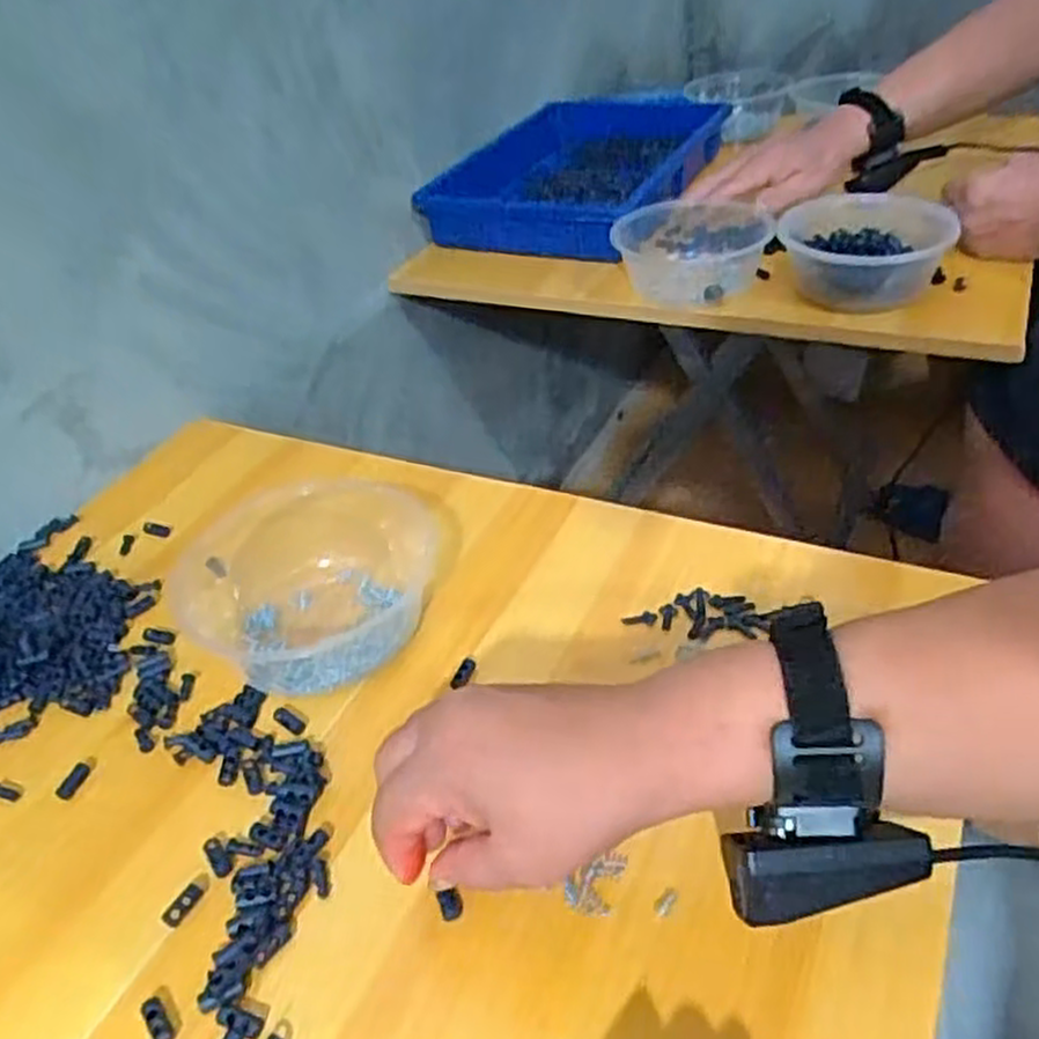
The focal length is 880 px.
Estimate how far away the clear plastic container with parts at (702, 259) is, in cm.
80.2
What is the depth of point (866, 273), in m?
0.713
